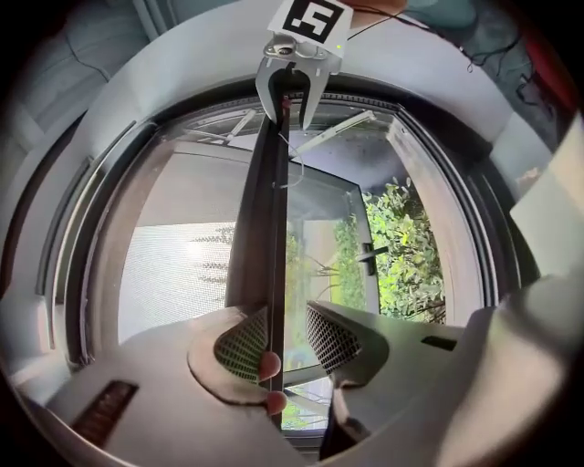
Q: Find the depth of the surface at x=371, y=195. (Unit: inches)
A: I'd say 24.3 inches.
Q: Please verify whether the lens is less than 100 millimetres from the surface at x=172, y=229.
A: No
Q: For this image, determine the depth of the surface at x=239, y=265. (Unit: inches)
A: Somewhere near 4.3 inches.
